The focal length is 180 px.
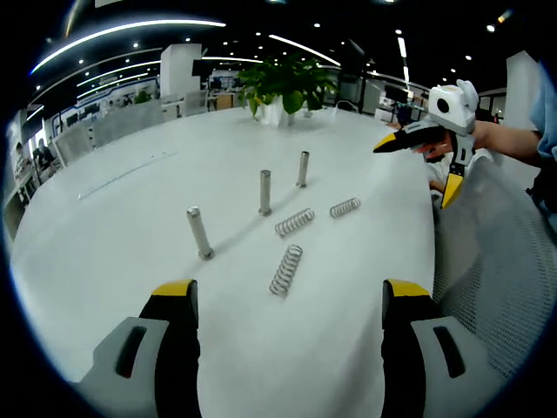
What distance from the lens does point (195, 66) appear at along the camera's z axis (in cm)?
266.5

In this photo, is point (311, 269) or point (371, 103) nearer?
point (311, 269)

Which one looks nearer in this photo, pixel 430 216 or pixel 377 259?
pixel 377 259

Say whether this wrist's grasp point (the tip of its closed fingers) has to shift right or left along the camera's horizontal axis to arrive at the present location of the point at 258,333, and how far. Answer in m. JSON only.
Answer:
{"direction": "left", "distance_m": 0.025}

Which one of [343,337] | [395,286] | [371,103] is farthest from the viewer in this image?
[371,103]

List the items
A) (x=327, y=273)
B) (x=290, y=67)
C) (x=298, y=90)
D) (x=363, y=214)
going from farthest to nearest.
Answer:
(x=298, y=90)
(x=290, y=67)
(x=363, y=214)
(x=327, y=273)

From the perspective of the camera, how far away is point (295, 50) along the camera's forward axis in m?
4.255

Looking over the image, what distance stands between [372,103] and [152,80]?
21.971ft

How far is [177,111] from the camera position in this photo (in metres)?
2.397

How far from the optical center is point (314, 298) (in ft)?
0.482

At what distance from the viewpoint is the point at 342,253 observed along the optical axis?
190mm

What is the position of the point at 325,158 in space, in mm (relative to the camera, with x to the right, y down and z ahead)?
(91, -103, 414)

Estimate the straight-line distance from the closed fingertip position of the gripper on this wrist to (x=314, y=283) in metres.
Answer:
0.052

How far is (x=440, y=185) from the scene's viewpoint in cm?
65.4

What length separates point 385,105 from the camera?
4.363 meters

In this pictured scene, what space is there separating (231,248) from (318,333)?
12.2 cm

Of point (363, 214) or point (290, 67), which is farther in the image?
point (290, 67)

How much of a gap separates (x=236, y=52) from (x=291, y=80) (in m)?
5.984

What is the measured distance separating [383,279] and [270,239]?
0.132 m

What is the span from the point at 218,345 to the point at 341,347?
9.7 centimetres

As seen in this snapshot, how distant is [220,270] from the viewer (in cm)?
16.3

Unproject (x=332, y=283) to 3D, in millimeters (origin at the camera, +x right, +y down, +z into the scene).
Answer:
(44, 76, 160)

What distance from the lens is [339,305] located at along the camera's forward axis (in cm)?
14.1

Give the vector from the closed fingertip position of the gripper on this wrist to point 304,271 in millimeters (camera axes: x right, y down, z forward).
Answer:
(14, 8, 56)

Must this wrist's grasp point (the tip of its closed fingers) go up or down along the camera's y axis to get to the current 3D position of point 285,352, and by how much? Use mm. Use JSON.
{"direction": "down", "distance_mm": 54}

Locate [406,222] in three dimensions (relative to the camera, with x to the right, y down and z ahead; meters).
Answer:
(0.188, 0.030, 0.241)

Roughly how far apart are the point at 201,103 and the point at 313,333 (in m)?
3.415
